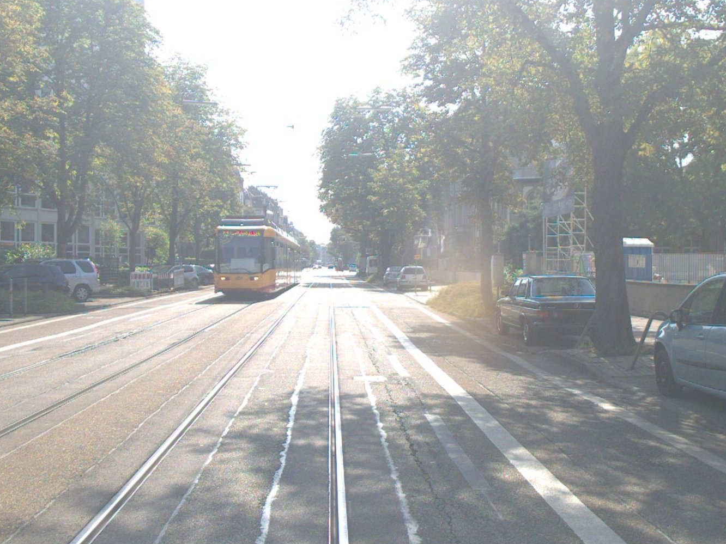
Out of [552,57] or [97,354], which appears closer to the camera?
[97,354]

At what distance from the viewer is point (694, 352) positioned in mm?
10340

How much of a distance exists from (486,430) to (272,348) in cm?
793

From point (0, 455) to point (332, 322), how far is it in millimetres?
15895

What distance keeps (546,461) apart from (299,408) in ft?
10.3

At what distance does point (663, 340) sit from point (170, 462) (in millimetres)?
7203

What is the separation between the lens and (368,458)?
692 cm

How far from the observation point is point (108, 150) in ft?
140

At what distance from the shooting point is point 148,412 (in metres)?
8.92

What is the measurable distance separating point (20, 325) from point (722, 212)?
3781 cm

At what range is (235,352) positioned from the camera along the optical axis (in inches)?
586

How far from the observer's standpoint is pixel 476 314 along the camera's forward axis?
1016 inches

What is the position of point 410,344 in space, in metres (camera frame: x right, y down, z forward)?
(0.92, 1.32, 16.86)

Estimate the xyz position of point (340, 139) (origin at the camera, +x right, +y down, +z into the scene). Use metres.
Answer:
(-1.89, -10.76, 74.98)

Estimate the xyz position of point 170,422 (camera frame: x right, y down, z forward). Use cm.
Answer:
(-183, 137, 839)

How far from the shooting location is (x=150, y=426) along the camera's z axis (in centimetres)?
817

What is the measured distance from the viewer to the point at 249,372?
12.0 metres

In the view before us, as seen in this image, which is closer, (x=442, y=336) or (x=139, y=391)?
(x=139, y=391)

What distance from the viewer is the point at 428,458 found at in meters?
6.99

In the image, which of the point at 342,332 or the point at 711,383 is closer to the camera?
the point at 711,383

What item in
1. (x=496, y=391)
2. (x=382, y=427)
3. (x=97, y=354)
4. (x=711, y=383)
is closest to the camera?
(x=382, y=427)

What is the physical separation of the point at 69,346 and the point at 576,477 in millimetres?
11640

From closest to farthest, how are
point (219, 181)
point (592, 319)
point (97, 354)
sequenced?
point (97, 354), point (592, 319), point (219, 181)
